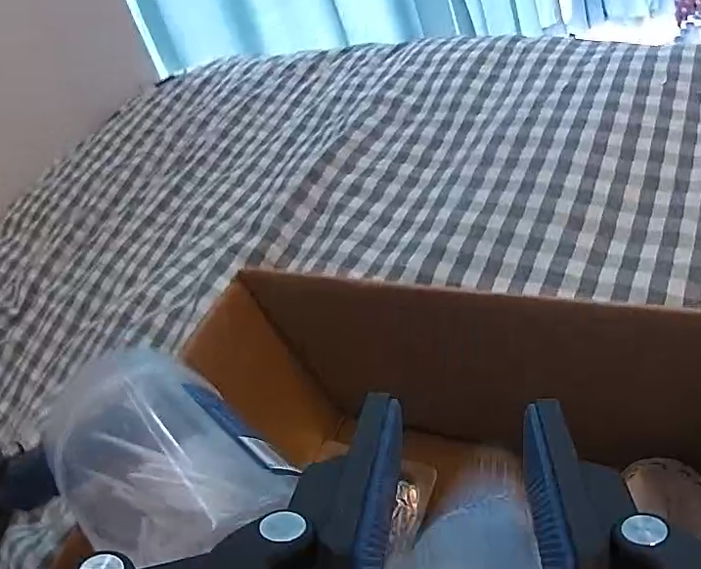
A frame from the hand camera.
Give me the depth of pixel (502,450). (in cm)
25.6 centimeters
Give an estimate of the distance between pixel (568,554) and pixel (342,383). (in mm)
207 millimeters
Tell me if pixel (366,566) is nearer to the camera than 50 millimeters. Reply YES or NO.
NO
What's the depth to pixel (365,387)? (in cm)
26.8 centimeters
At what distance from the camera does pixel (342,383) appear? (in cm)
27.4 centimeters
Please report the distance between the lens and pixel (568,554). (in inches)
2.7 inches
